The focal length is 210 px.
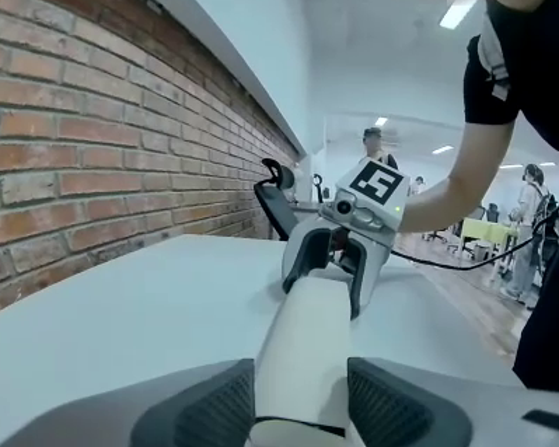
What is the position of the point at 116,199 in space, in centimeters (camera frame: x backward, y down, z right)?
(-47.4, -7.2, -40.8)

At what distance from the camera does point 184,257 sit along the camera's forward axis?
414mm

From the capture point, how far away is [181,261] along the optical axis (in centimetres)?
38.4

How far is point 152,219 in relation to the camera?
0.593m

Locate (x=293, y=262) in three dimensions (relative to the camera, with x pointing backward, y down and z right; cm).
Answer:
(-24.4, 4.6, 1.6)

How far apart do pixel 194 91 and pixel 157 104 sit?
20.4cm

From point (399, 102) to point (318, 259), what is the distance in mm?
3154

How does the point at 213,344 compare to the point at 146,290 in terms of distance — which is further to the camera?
the point at 146,290

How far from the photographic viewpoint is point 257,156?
4.643ft

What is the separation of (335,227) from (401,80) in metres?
3.210

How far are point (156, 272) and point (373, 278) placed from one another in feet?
1.097

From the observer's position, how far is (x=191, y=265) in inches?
14.32

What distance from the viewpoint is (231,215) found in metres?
1.112

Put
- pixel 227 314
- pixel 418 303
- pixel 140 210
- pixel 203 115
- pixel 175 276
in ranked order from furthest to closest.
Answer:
pixel 203 115
pixel 140 210
pixel 175 276
pixel 418 303
pixel 227 314

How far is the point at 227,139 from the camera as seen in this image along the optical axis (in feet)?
3.316

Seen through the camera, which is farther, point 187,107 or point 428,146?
point 428,146

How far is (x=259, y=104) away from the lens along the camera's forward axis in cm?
124.2

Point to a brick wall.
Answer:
[21, 111]
